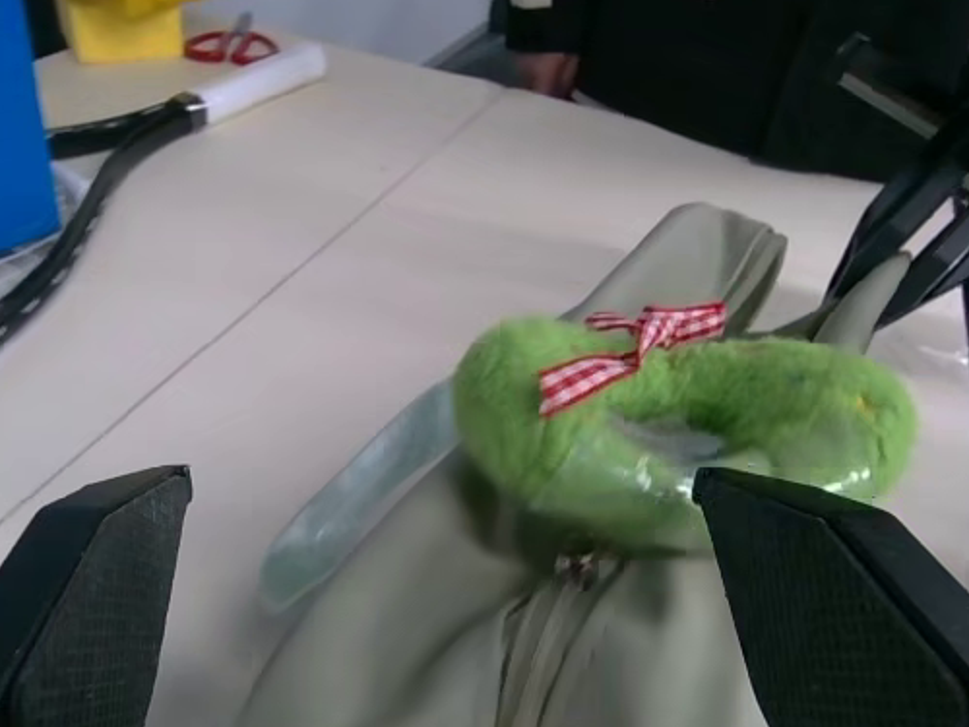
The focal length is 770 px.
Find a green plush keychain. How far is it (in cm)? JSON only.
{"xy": [593, 425], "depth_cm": 14.7}
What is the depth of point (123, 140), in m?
0.54
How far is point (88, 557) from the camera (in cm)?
7.1
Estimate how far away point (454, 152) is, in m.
0.61
